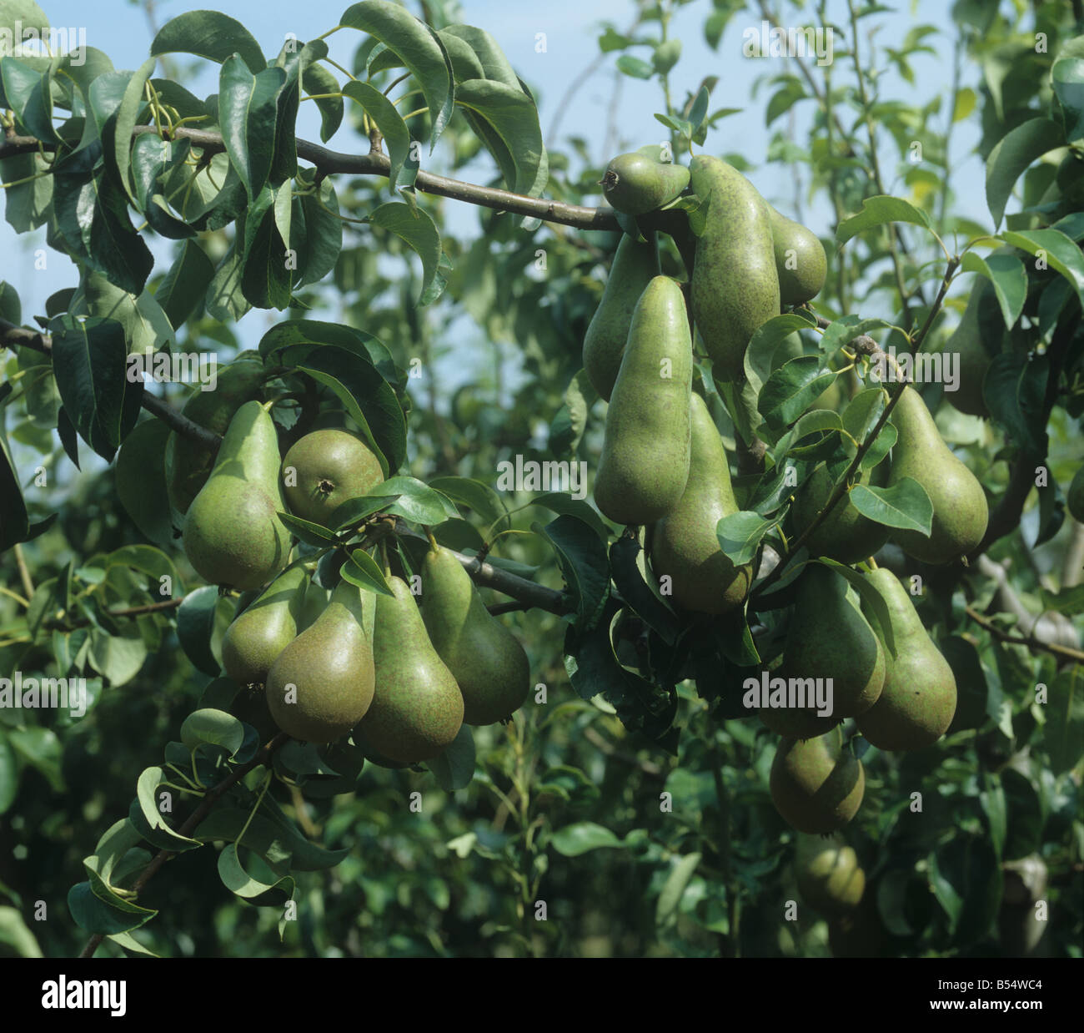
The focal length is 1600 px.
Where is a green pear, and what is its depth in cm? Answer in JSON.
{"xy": [649, 414], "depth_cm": 81.6}
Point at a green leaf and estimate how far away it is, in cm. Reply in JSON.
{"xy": [249, 119], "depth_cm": 80.4}
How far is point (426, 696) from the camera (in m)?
0.814
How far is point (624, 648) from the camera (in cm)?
91.9
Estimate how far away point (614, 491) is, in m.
0.810
